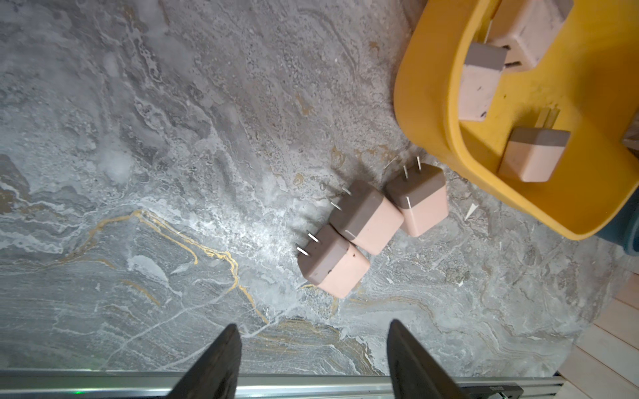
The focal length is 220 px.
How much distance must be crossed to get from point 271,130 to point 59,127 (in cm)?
10.9

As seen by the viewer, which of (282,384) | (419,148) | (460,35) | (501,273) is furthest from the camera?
(501,273)

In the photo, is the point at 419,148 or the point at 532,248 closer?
the point at 419,148

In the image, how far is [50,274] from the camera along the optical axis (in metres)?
0.136

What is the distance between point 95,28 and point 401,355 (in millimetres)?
192

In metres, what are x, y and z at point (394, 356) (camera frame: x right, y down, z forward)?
(0.031, 0.054, 0.085)

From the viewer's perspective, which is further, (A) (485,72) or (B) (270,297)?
(B) (270,297)

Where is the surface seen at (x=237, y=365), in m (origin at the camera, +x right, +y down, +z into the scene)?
(-0.030, 0.060, 0.088)

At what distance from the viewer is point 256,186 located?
158 mm

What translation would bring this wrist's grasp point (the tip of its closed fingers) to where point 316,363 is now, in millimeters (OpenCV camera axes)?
(3, 108, 142)

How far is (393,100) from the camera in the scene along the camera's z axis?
169 millimetres

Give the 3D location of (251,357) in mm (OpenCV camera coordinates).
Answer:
(-57, 132, 206)

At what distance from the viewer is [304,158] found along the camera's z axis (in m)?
0.163

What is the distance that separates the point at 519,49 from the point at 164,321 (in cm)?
31.6

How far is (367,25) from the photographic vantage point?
5.77 inches

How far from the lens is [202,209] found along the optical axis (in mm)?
152

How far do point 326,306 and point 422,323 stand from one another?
14.2cm

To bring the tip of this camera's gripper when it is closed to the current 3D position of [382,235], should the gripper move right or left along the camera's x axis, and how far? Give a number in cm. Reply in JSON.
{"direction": "right", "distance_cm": 5.3}

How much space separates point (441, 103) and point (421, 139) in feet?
0.129

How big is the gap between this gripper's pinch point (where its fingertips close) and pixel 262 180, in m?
0.098

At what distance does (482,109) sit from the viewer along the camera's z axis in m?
0.159

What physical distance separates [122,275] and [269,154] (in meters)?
0.124

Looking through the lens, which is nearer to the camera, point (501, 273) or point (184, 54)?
point (184, 54)

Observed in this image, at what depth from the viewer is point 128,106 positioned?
0.123m

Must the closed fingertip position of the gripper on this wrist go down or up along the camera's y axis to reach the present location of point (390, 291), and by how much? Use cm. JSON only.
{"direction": "down", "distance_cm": 3.6}

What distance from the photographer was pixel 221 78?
0.131m

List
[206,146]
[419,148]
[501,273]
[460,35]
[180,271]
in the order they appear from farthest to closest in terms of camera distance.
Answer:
1. [501,273]
2. [419,148]
3. [180,271]
4. [206,146]
5. [460,35]
